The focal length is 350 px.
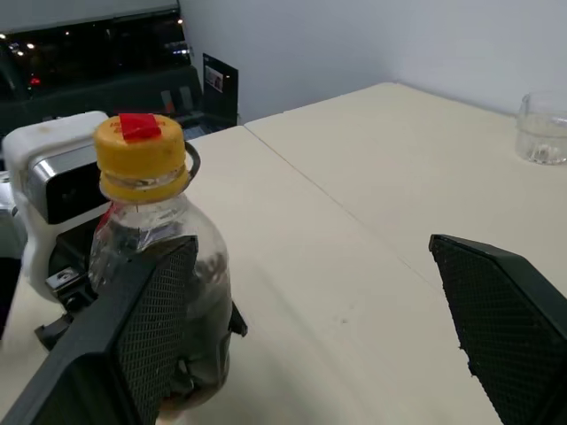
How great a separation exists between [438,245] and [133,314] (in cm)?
8.0

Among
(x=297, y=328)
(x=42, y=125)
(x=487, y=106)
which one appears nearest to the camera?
(x=42, y=125)

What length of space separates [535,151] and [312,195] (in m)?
0.31

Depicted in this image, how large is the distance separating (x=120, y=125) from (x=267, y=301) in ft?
0.83

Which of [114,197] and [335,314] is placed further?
[335,314]

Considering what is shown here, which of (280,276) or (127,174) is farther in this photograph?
(280,276)

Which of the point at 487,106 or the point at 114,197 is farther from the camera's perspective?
the point at 487,106

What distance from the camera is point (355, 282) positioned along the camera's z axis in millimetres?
342

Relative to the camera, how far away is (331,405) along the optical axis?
0.25m

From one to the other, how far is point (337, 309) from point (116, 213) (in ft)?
0.79

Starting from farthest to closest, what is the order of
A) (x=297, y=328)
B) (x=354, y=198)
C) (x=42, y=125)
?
(x=354, y=198), (x=297, y=328), (x=42, y=125)

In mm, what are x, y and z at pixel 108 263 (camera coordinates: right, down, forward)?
(-63, 19, 129)

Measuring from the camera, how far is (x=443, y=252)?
0.10 meters

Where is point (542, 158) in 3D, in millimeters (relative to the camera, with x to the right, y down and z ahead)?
(356, -74, 472)

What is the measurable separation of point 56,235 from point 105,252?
0.06 meters

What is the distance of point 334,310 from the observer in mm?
318

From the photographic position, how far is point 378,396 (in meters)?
0.25

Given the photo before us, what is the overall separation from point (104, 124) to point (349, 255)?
30.0 centimetres

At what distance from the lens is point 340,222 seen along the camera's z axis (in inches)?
16.51

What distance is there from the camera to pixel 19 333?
0.34m

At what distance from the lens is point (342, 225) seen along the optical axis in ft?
1.36

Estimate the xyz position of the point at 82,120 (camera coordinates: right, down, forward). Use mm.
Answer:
(-88, -41, 156)

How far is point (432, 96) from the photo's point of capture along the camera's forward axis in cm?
72.1
